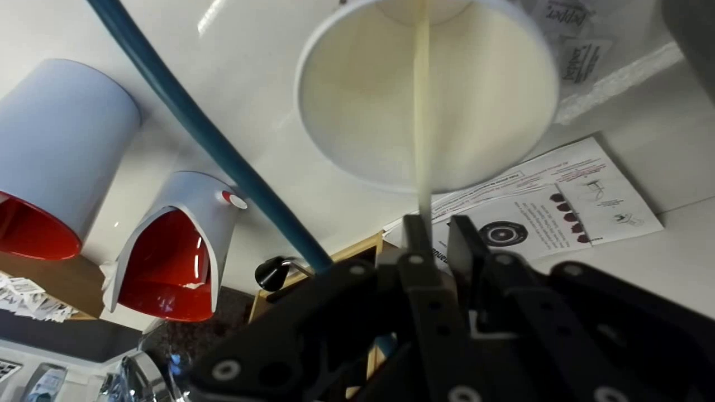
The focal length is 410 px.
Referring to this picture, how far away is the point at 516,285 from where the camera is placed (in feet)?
0.371

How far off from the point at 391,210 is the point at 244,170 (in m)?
0.248

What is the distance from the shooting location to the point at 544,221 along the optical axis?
0.364m

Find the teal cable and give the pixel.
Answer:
(223,159)

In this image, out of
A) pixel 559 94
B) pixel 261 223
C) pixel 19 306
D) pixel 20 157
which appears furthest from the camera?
pixel 19 306

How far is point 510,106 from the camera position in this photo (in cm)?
15.0

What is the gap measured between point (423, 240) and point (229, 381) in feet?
0.270

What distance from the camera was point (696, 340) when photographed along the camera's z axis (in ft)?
0.304

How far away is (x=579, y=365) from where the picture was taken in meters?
0.076

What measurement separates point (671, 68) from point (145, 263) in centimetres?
40.5

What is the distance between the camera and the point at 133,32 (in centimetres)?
13.2

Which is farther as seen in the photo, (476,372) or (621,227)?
(621,227)

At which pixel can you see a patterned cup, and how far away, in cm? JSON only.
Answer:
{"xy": [358, 100], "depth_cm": 16.9}

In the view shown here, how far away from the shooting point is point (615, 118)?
0.274 metres

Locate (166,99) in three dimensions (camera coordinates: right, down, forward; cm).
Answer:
(-6.6, -3.5, 13.9)

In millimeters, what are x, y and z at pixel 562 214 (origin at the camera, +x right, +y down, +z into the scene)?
(175, 10, 355)

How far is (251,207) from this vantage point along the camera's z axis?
405 mm

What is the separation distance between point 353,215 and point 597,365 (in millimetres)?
329

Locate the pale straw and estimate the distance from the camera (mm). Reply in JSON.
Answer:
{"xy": [422, 111], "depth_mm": 176}

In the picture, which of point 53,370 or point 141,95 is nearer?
point 141,95
